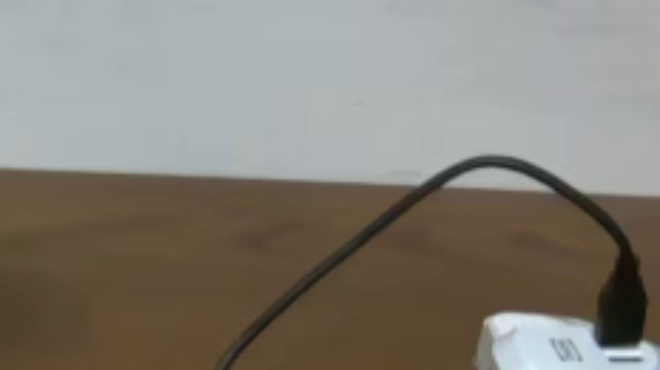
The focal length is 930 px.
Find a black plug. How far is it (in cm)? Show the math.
Position in the image: (624, 294)
Edges: (617, 346), (628, 253)
Apparent span = sqrt((628 - 617)**2 + (346 - 253)**2) = 94 px
Actual span ~ 3.4 cm
Distance from the camera = focal length * actual span / apparent span = 930 * 3.4 / 94 = 33.6 cm
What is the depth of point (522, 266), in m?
0.522
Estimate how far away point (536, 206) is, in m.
0.593
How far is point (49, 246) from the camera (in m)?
0.522
